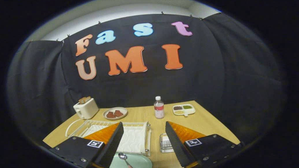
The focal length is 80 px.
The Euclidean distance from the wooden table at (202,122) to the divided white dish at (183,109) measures 8 in.
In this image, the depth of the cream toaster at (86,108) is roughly 18 in.
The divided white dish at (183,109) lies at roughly 23 in from the camera.
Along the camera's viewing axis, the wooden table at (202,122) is 17 in out.
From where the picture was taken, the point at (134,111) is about 26 in away.
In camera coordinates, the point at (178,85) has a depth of 29 in.
